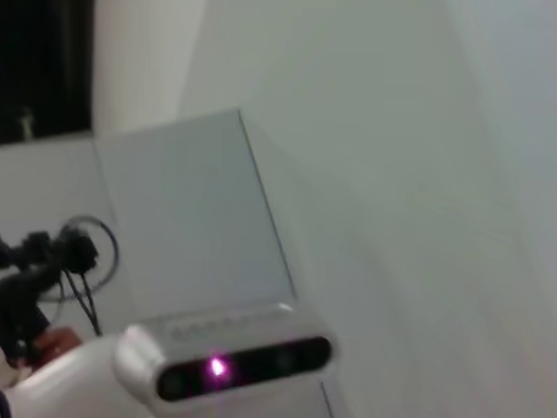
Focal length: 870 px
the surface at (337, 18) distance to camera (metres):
1.51
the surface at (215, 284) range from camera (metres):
2.09
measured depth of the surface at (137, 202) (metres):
2.11
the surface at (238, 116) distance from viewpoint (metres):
2.24
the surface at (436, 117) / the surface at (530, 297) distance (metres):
0.30
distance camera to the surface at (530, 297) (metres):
1.13
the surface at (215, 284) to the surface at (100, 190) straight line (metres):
0.35
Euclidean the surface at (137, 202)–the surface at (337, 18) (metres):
0.80
